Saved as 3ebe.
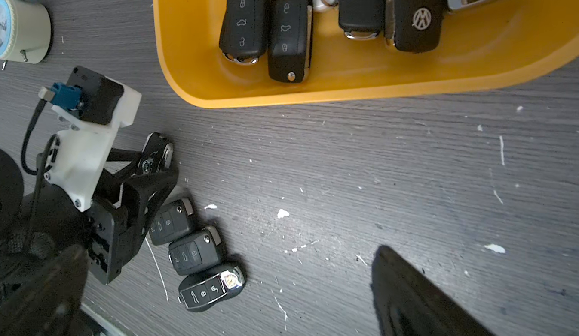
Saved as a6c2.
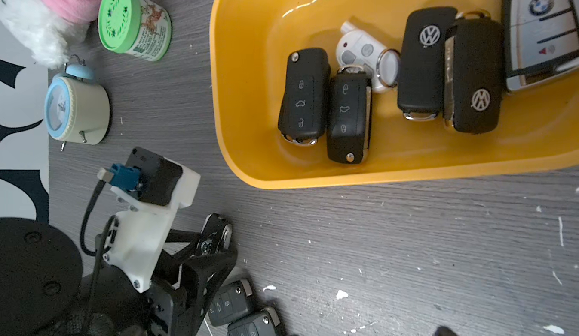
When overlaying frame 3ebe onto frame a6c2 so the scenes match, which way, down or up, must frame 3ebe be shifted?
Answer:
down
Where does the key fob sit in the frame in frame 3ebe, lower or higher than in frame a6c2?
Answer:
higher
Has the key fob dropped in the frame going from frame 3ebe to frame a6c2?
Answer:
yes
